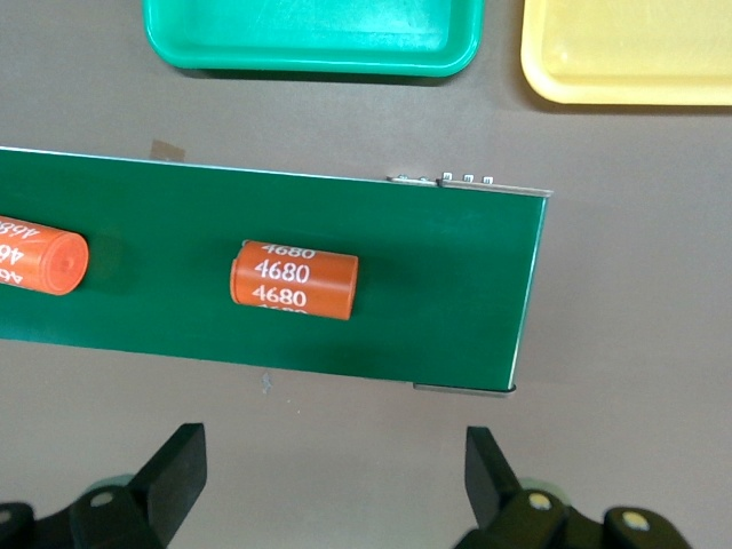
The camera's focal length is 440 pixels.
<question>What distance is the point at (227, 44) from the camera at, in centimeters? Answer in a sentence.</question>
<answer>In camera coordinates, the point at (227, 44) has a depth of 35.4 cm.</answer>
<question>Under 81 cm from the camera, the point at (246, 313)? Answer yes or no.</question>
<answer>Yes.</answer>
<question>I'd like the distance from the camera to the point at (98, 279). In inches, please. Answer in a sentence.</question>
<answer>Relative to the camera, the point at (98, 279) sits at a depth of 13.2 in.</answer>
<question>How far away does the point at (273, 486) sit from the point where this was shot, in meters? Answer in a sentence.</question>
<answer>Measured from the camera, the point at (273, 486) is 0.461 m away.</answer>
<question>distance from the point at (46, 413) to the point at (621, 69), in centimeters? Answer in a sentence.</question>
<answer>The point at (46, 413) and the point at (621, 69) sit about 62.0 cm from each other.</answer>
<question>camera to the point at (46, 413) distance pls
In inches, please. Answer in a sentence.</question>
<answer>The depth of the point at (46, 413) is 17.8 in.</answer>
